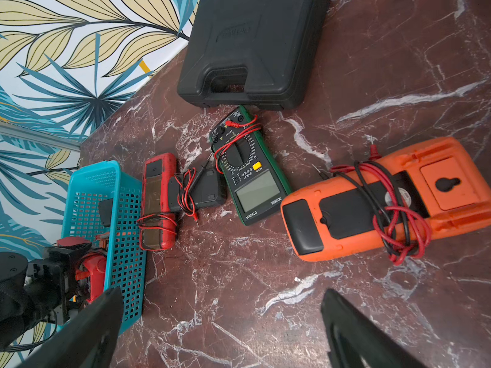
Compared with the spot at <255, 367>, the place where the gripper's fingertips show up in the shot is higher.
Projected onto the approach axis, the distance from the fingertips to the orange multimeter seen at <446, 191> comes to 98 millimetres.
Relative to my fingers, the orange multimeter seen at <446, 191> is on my right.
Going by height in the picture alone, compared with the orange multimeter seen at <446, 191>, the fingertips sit lower.
